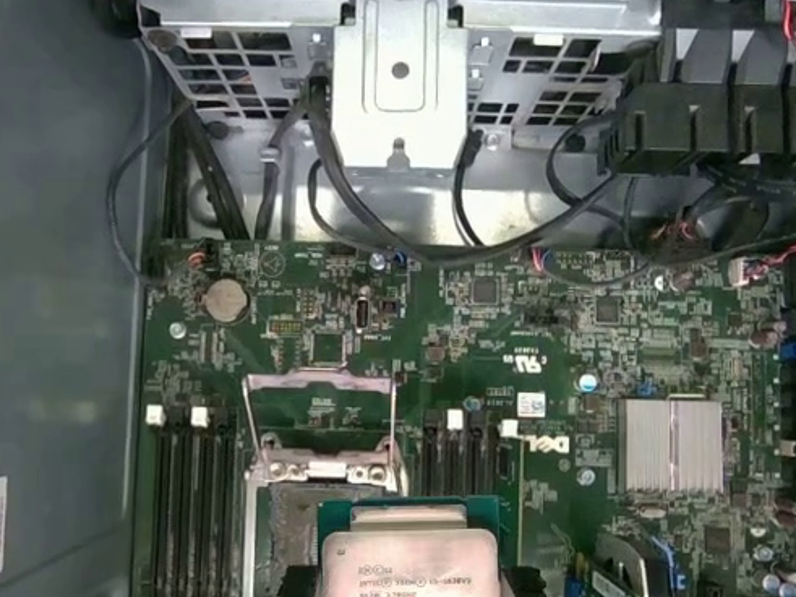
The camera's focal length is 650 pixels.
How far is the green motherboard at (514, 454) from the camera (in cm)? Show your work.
Actual size ≈ 30.0 cm
Edge pixels: (138, 446), (779, 460)
Size in the image = √((779 − 138)² + (460 − 446)²) = 641 px
Distance = focal length × actual size ÷ size in the image = 650 × 30.0 ÷ 641 = 30.4 cm
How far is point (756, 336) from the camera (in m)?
0.300
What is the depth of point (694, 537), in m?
0.296
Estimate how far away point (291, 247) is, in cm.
31.0
